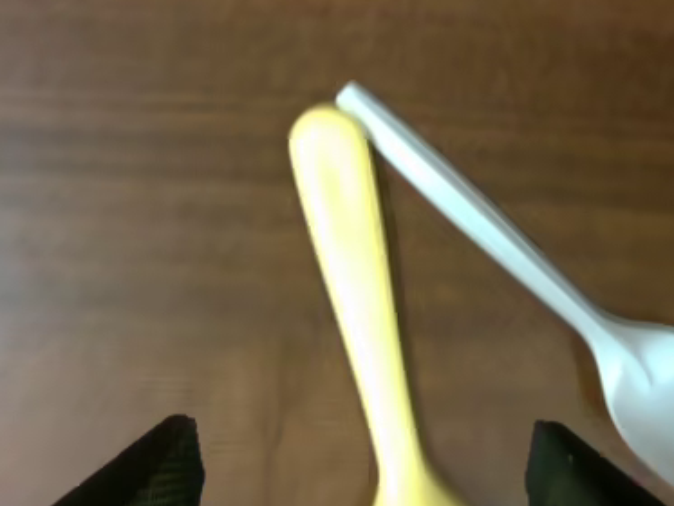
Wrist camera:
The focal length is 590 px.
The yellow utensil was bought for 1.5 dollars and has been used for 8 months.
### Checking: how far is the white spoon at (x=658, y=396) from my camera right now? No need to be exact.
0.17 m

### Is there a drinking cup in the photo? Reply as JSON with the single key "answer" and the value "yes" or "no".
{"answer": "no"}

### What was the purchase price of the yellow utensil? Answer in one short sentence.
The yellow utensil was bought for 1.5 dollars.

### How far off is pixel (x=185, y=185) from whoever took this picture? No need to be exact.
0.17 m

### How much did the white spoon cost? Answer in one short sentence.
I can't tell the white spoon's price from the photo.

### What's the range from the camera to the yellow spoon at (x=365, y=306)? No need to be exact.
0.17 m

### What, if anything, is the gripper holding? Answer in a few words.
Nothing

